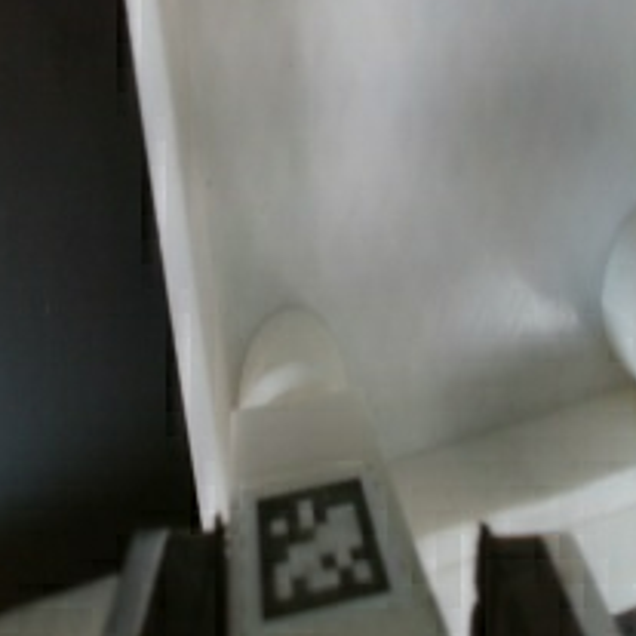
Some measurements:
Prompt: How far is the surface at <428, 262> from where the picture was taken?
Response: 14.8 centimeters

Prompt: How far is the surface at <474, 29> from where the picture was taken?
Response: 13.6 centimeters

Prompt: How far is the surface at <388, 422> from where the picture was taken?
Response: 15.6 centimeters

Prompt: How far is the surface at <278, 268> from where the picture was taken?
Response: 14.4 centimeters

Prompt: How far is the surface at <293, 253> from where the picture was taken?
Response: 14.4 centimeters

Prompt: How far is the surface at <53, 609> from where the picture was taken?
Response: 15.7 centimeters

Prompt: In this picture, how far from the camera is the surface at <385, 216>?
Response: 14.4 centimeters

